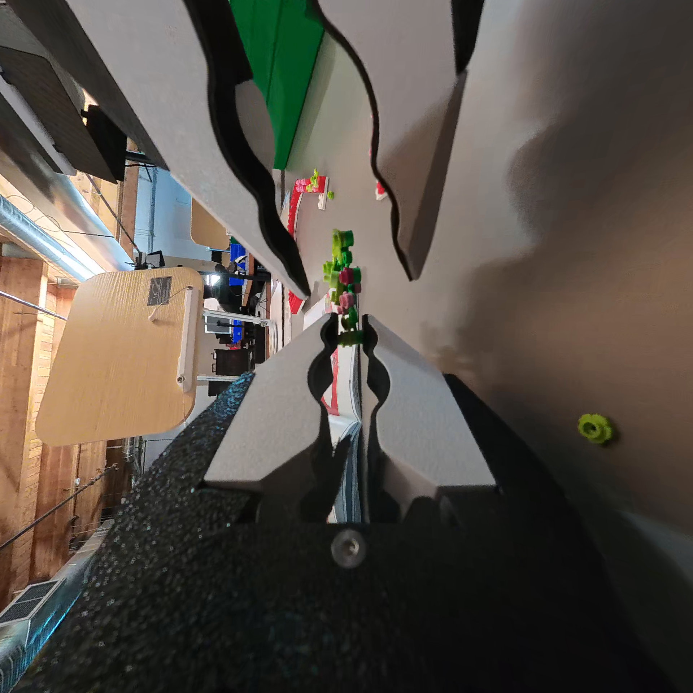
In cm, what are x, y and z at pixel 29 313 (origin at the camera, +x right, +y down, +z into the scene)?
(-388.8, -40.5, 357.0)

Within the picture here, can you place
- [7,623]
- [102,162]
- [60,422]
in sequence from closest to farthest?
[60,422] → [102,162] → [7,623]

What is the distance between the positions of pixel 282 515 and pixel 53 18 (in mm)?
117

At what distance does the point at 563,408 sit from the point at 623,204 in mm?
58

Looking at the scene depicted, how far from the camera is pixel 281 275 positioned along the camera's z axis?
4.44 inches

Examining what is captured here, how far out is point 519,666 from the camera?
38 millimetres

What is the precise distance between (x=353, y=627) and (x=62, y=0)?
0.13 metres

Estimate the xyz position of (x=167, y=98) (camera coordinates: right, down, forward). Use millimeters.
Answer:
(-44, -61, 71)

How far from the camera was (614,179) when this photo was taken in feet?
0.26

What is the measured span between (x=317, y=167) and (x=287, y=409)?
1.189 feet

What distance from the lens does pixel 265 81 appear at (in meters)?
0.39

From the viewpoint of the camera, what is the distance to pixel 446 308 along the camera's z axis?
13.9 cm

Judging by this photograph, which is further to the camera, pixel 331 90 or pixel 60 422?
pixel 60 422

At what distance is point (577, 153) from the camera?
87mm

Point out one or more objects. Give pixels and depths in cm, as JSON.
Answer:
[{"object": "grey table", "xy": [562, 225], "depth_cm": 9.1}]

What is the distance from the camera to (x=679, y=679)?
0.07m

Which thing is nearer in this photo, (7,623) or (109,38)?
(109,38)

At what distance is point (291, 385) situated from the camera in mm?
90
